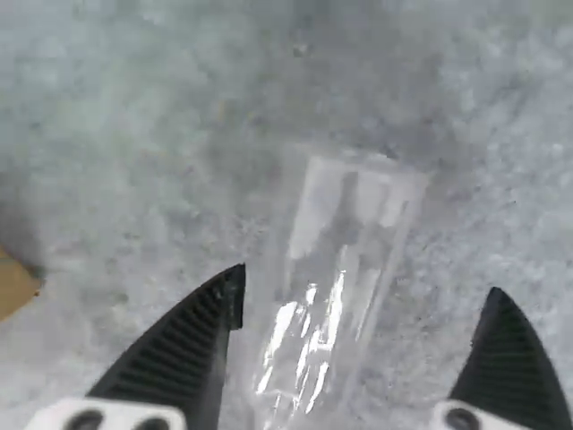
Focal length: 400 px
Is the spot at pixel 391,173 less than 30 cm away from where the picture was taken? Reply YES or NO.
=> YES
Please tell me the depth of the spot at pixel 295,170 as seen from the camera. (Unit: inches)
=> 5.7 in
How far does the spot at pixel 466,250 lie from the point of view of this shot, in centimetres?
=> 15.0 cm
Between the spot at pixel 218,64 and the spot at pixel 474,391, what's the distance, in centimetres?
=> 11.9 cm
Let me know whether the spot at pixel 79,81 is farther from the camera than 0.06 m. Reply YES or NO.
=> YES
